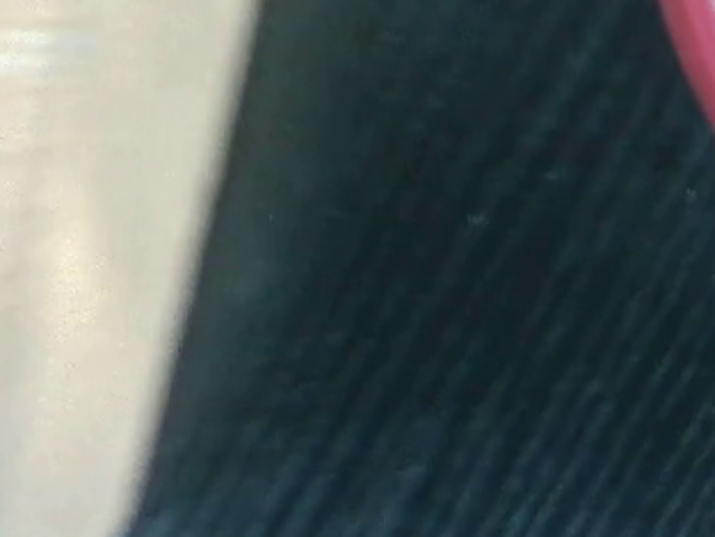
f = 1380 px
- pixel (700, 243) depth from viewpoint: 9.0 inches
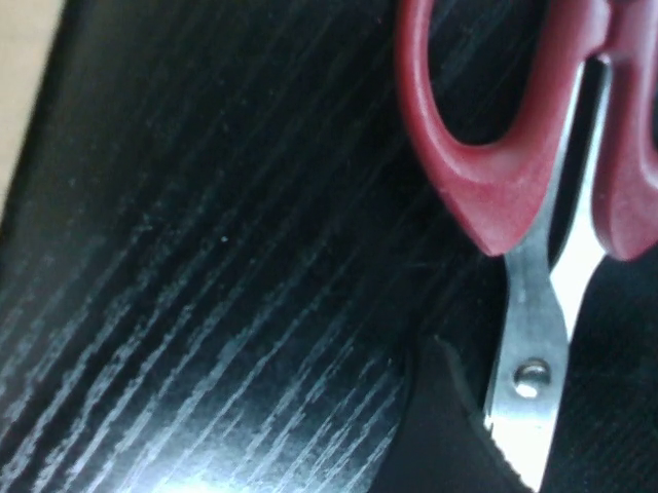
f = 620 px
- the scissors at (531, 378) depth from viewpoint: 4.9 inches
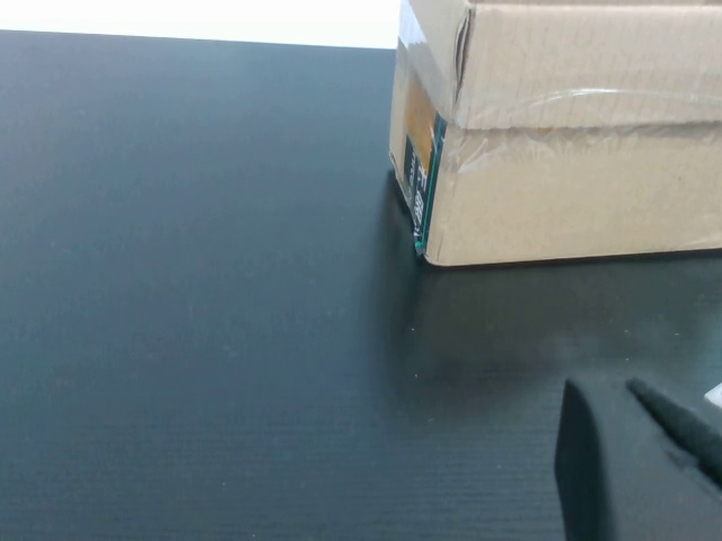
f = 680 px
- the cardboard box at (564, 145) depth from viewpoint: 12.2 inches
